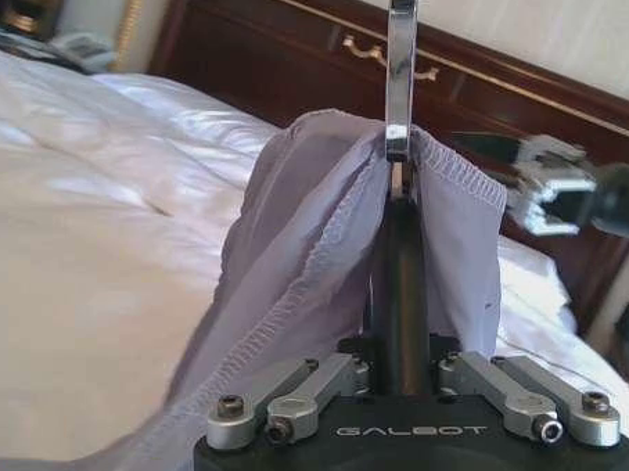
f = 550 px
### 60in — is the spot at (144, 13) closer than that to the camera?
No

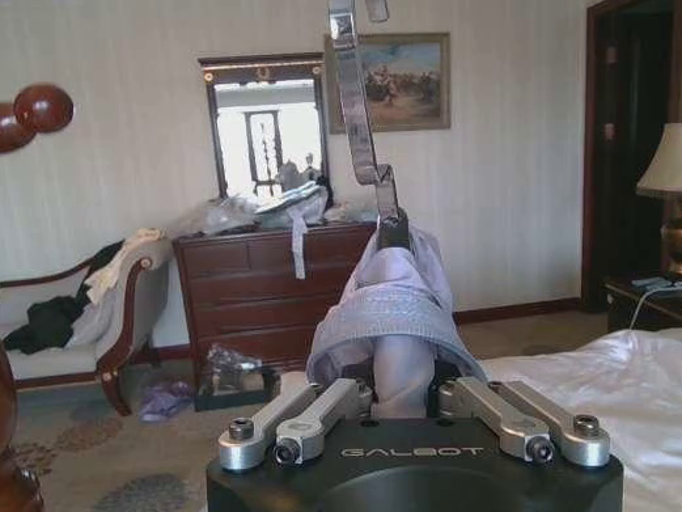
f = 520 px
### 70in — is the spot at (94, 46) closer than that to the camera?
No

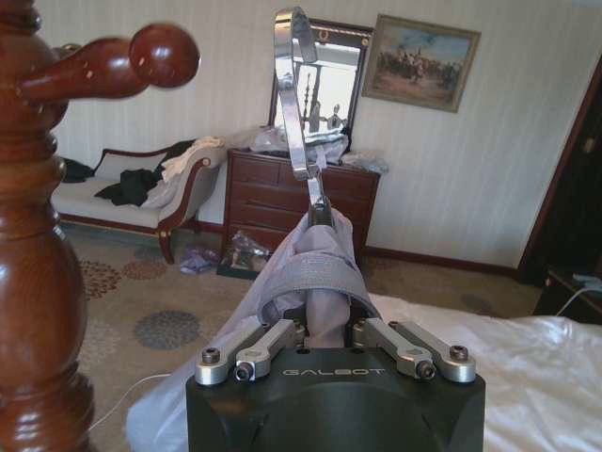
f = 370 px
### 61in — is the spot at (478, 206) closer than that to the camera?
No

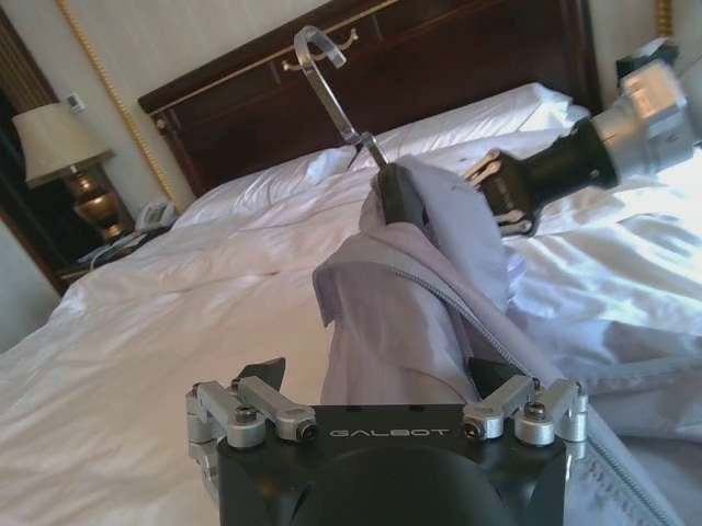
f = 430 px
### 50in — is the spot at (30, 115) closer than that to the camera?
No

